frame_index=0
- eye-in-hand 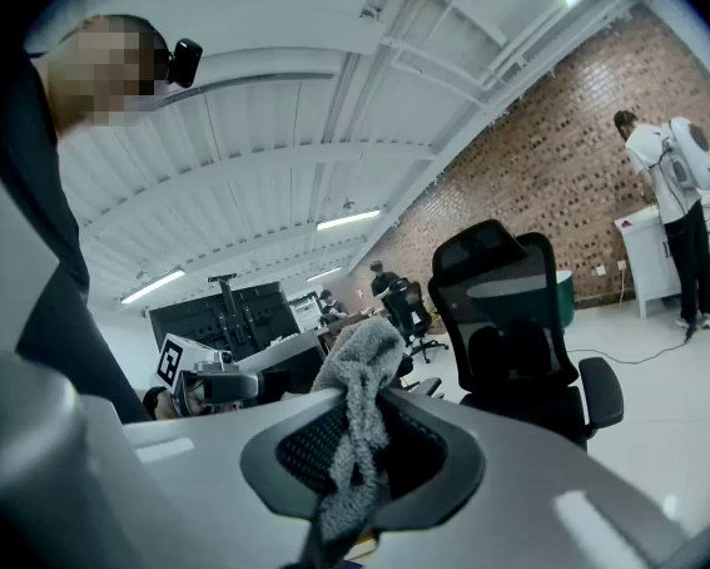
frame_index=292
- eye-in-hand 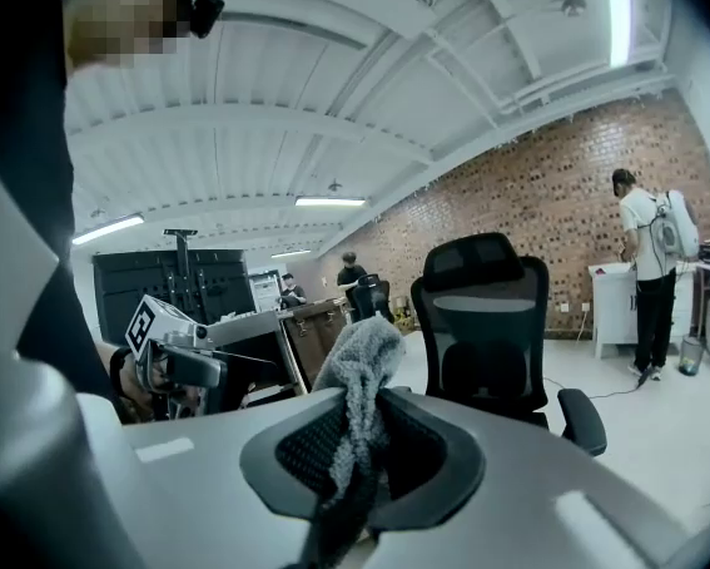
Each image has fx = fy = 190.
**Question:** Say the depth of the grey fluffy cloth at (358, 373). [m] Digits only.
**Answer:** 0.10

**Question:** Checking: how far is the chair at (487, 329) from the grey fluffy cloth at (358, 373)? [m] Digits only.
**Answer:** 0.68

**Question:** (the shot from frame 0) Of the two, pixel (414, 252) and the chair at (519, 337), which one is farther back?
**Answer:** pixel (414, 252)

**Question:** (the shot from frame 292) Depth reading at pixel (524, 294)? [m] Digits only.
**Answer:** 0.50

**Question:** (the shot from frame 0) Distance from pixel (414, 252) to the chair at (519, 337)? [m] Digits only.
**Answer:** 3.43

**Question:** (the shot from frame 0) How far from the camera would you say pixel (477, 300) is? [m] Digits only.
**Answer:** 0.66

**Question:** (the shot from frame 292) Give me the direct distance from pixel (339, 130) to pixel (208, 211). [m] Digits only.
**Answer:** 2.23

